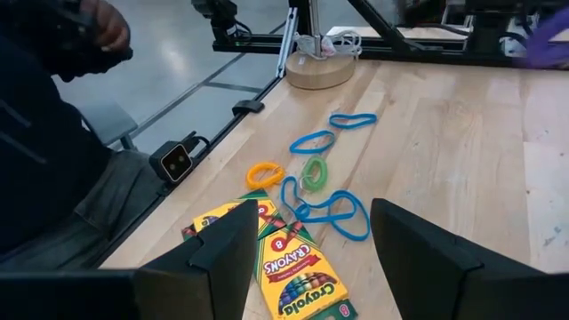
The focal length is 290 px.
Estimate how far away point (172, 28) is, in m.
4.20
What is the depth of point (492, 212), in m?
0.31
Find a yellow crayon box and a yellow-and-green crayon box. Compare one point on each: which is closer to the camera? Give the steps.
Yellow crayon box: pixel (303, 288), depth ≈ 27.5 cm
Yellow-and-green crayon box: pixel (271, 222), depth ≈ 33.7 cm
Depths: 27.5 < 33.7
Closer to the camera: yellow crayon box
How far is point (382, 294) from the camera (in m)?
0.27
